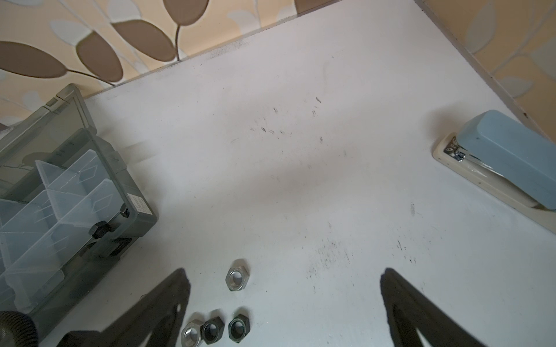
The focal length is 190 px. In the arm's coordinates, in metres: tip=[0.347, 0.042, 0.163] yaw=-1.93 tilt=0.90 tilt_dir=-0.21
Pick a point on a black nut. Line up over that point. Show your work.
Black nut: at (238, 327)
Where the gripper would land: (306, 271)
Offset right in the image ~ -0.081 m
Offset up in the image ~ -0.056 m
Image right, in the arm's axes = (cos(yaw), sin(yaw)) = (cos(-1.93), sin(-1.93)) = (-0.352, -0.936)
Image up, in the arm's axes = (-sin(yaw), cos(yaw)) = (0.936, -0.352)
Move = offset right * image right + offset up * image up = -0.081 * (-0.352, -0.936) + (-0.056) * (0.936, -0.352) = (-0.024, 0.096) m
Goal = tip + move = (0.347, 0.042) + (-0.024, 0.096) = (0.323, 0.138) m
Length of the move = sqrt((-0.024)**2 + 0.096**2) = 0.099 m
Lined up before the move (within 0.02 m)? 0.099 >= 0.02, so no
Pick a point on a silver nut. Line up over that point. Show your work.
Silver nut: at (238, 275)
Where the gripper would land: (306, 271)
Offset right in the image ~ -0.085 m
Offset up in the image ~ -0.006 m
Image right, in the arm's axes = (cos(yaw), sin(yaw)) = (cos(-1.93), sin(-1.93)) = (-0.352, -0.936)
Image up, in the arm's axes = (-sin(yaw), cos(yaw)) = (0.936, -0.352)
Move = offset right * image right + offset up * image up = -0.085 * (-0.352, -0.936) + (-0.006) * (0.936, -0.352) = (0.024, 0.082) m
Goal = tip + move = (0.347, 0.042) + (0.024, 0.082) = (0.371, 0.124) m
Length of the move = sqrt(0.024**2 + 0.082**2) = 0.085 m
Lined up before the move (within 0.02 m)? 0.085 >= 0.02, so no
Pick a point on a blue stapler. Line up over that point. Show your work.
Blue stapler: at (497, 152)
Where the gripper would land: (306, 271)
Offset right in the image ~ 0.191 m
Offset up in the image ~ 0.101 m
Image right, in the arm's axes = (cos(yaw), sin(yaw)) = (cos(-1.93), sin(-1.93)) = (-0.352, -0.936)
Image up, in the arm's axes = (-sin(yaw), cos(yaw)) = (0.936, -0.352)
Move = offset right * image right + offset up * image up = 0.191 * (-0.352, -0.936) + 0.101 * (0.936, -0.352) = (0.027, -0.214) m
Goal = tip + move = (0.347, 0.042) + (0.027, -0.214) = (0.374, -0.172) m
Length of the move = sqrt(0.027**2 + (-0.214)**2) = 0.216 m
Lined up before the move (within 0.02 m)? 0.216 >= 0.02, so no
